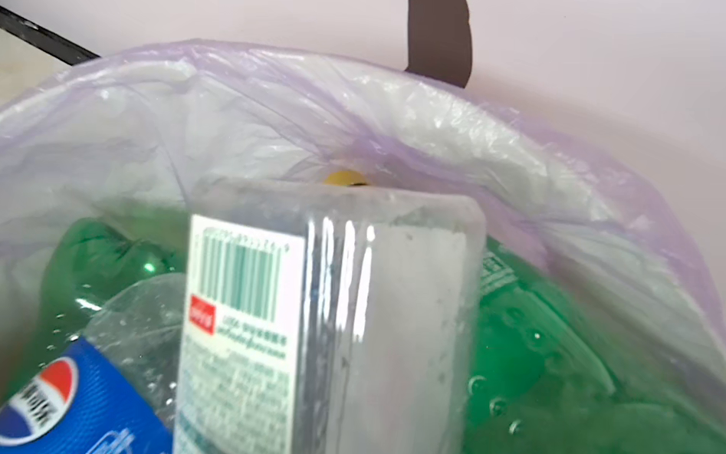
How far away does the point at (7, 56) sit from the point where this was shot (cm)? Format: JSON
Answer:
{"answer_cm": 55.4}
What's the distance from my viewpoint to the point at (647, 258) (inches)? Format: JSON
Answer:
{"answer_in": 6.9}
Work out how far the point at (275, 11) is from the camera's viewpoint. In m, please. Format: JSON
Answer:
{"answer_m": 0.452}
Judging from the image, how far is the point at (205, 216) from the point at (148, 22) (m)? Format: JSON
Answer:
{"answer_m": 0.496}
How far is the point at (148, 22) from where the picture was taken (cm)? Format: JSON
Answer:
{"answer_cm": 51.8}
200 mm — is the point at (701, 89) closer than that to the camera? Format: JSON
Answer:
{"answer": false}
